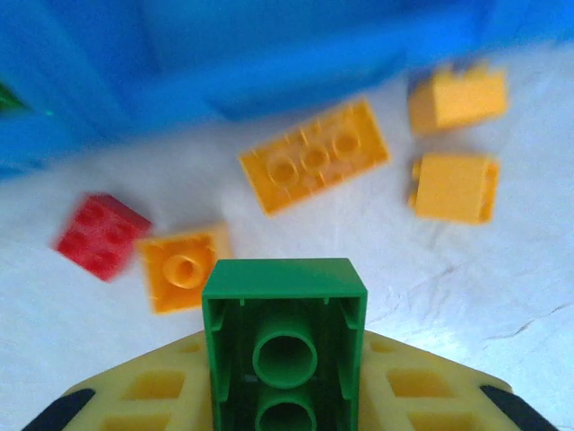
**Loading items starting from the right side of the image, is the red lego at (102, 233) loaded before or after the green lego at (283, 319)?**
after

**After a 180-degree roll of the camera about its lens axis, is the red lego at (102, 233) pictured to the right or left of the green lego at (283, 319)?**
right

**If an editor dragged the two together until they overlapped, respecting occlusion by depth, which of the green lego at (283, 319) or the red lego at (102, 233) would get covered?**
the red lego

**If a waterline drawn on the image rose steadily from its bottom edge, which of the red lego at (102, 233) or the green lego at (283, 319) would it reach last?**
the red lego

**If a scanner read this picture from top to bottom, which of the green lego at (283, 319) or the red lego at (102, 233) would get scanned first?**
the red lego

